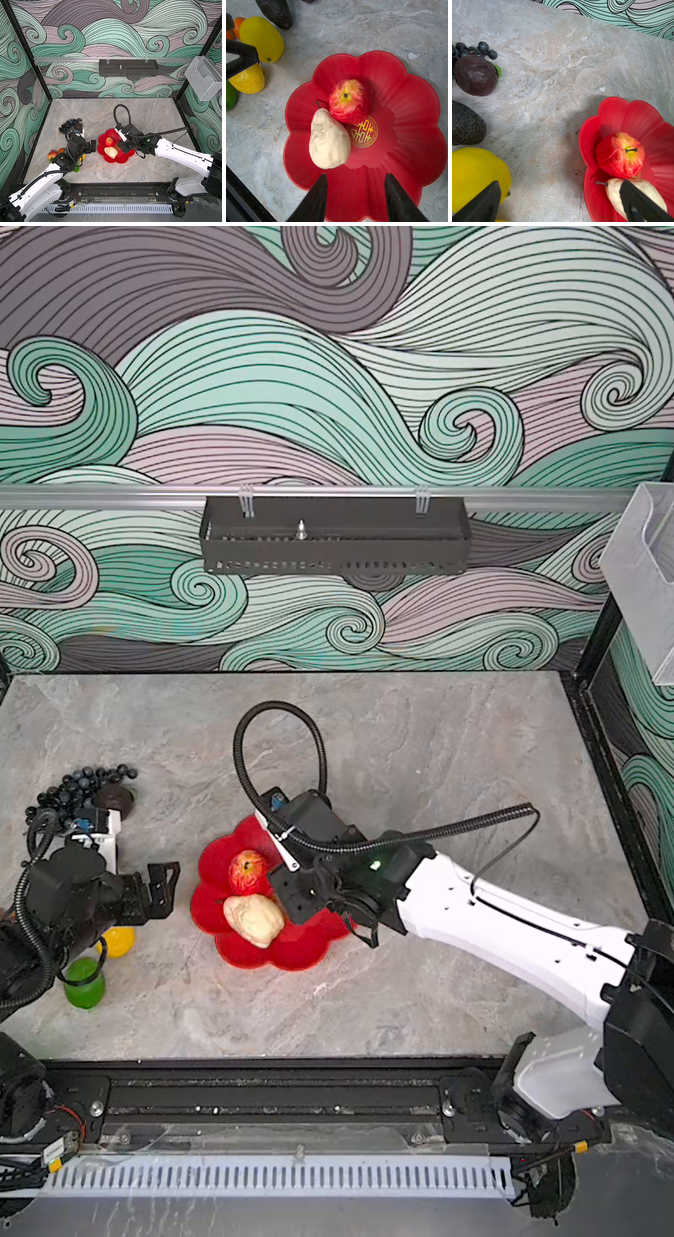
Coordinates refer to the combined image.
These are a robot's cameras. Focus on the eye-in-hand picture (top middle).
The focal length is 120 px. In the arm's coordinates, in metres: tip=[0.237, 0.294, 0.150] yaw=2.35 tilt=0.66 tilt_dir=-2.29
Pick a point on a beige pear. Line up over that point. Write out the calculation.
Beige pear: pixel (329, 140)
Going straight down, the gripper lands at: (357, 153)
Offset right in the image ≈ -0.038 m
Offset up in the image ≈ 0.025 m
Image right, in the arm's axes = (cos(yaw), sin(yaw)) = (cos(2.35), sin(2.35)) = (-0.703, 0.711)
Image up, in the arm's axes = (-sin(yaw), cos(yaw)) = (-0.711, -0.703)
Move = offset right × image right + offset up × image up = -0.038 × (-0.703, 0.711) + 0.025 × (-0.711, -0.703) = (0.009, -0.045) m
New position = tip + move = (0.237, 0.294) + (0.009, -0.045) = (0.246, 0.249) m
Length of the move = √(0.009² + (-0.045)²) = 0.046 m
Lined up before the move (within 0.02 m)? 0.046 ≥ 0.02, so no
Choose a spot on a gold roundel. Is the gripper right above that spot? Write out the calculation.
Gold roundel: pixel (363, 132)
Going straight down, the gripper lands at: (357, 153)
Offset right in the image ≈ 0.010 m
Offset up in the image ≈ 0.036 m
Image right, in the arm's axes = (cos(yaw), sin(yaw)) = (cos(2.35), sin(2.35)) = (-0.703, 0.711)
Image up, in the arm's axes = (-sin(yaw), cos(yaw)) = (-0.711, -0.703)
Move = offset right × image right + offset up × image up = 0.010 × (-0.703, 0.711) + 0.036 × (-0.711, -0.703) = (-0.033, -0.018) m
New position = tip + move = (0.237, 0.294) + (-0.033, -0.018) = (0.204, 0.276) m
Length of the move = √((-0.033)² + (-0.018)²) = 0.038 m
Lined up (within 0.02 m)? 0.038 ≥ 0.02, so no
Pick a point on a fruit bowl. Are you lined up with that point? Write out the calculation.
Fruit bowl: pixel (413, 115)
Going straight down, the gripper lands at: (357, 153)
Offset right in the image ≈ 0.096 m
Offset up in the image ≈ 0.064 m
Image right, in the arm's axes = (cos(yaw), sin(yaw)) = (cos(2.35), sin(2.35)) = (-0.703, 0.711)
Image up, in the arm's axes = (-sin(yaw), cos(yaw)) = (-0.711, -0.703)
Move = offset right × image right + offset up × image up = 0.096 × (-0.703, 0.711) + 0.064 × (-0.711, -0.703) = (-0.113, 0.023) m
New position = tip + move = (0.237, 0.294) + (-0.113, 0.023) = (0.124, 0.317) m
Length of the move = √((-0.113)² + 0.023²) = 0.115 m
Lined up (within 0.02 m)? 0.115 ≥ 0.02, so no
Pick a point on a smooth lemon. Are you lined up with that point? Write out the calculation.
Smooth lemon: pixel (261, 38)
Going straight down, the gripper lands at: (357, 153)
Offset right in the image ≈ -0.177 m
Offset up in the image ≈ 0.195 m
Image right, in the arm's axes = (cos(yaw), sin(yaw)) = (cos(2.35), sin(2.35)) = (-0.703, 0.711)
Image up, in the arm's axes = (-sin(yaw), cos(yaw)) = (-0.711, -0.703)
Move = offset right × image right + offset up × image up = -0.177 × (-0.703, 0.711) + 0.195 × (-0.711, -0.703) = (-0.014, -0.263) m
New position = tip + move = (0.237, 0.294) + (-0.014, -0.263) = (0.223, 0.031) m
Length of the move = √((-0.014)² + (-0.263)²) = 0.263 m
Lined up (within 0.02 m)? 0.263 ≥ 0.02, so no
